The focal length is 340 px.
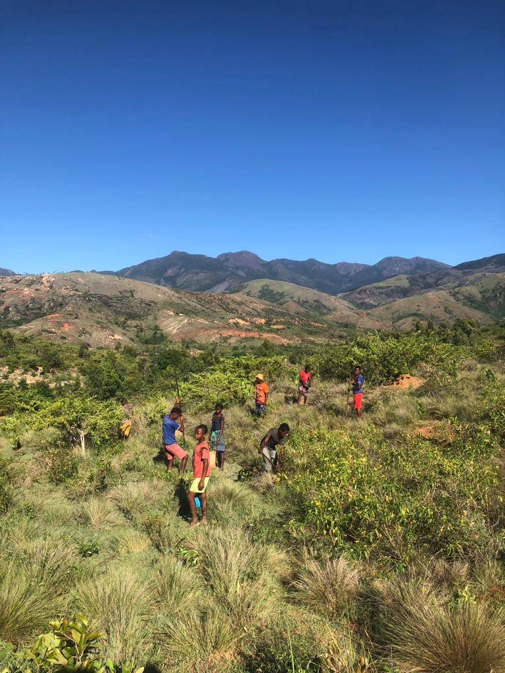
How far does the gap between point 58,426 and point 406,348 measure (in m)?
11.4

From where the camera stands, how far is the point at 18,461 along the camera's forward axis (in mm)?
8133

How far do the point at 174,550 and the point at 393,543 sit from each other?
8.92 feet

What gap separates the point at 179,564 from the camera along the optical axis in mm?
3938

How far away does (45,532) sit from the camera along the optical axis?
471 cm

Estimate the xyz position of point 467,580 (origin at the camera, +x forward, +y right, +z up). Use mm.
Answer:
(3432, 2163, -2461)

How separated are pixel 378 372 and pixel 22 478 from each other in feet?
35.1

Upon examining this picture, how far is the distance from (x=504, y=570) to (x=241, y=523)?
3113 mm

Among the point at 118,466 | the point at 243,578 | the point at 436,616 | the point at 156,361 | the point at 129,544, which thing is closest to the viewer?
the point at 436,616

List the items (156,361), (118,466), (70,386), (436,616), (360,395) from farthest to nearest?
(156,361)
(70,386)
(360,395)
(118,466)
(436,616)

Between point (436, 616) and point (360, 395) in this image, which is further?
point (360, 395)

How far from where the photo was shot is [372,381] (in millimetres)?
12250

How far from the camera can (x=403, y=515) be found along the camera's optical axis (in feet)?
13.0

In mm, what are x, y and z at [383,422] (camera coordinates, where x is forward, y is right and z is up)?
(8461, 3258, -2147)

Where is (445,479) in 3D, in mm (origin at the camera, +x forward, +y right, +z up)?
(4594, 2602, -1928)

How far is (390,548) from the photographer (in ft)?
12.9

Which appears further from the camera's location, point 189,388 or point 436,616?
point 189,388

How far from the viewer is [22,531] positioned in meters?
4.54

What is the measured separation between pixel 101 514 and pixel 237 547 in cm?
245

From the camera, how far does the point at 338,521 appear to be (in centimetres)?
426

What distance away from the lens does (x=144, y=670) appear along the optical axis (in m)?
2.78

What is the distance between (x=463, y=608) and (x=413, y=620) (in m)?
0.46

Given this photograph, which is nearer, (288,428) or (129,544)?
(129,544)
